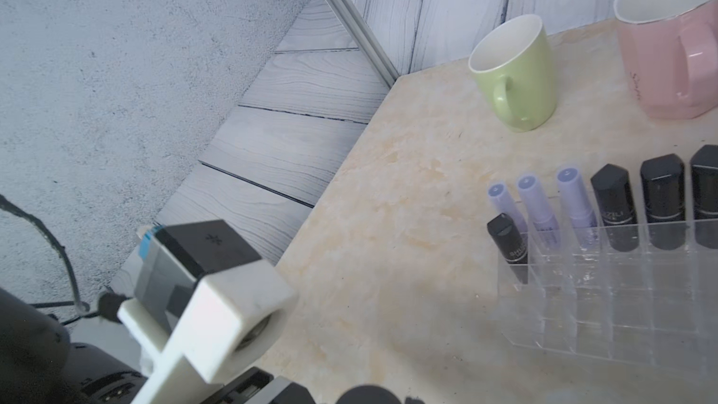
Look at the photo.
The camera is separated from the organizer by 24.4 centimeters.
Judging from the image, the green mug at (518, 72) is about 12.1 centimeters long.
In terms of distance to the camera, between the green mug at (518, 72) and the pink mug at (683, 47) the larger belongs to the green mug.
